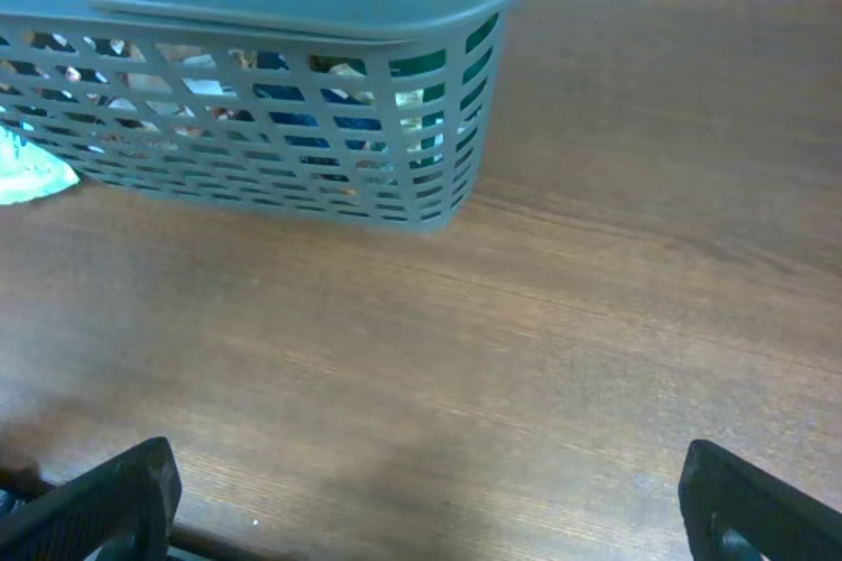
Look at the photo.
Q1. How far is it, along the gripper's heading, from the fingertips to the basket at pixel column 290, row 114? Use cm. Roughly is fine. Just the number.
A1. 22

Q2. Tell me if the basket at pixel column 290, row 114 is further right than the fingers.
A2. nope

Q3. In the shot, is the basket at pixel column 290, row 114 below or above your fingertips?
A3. above

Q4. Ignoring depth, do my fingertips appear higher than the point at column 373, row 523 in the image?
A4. yep

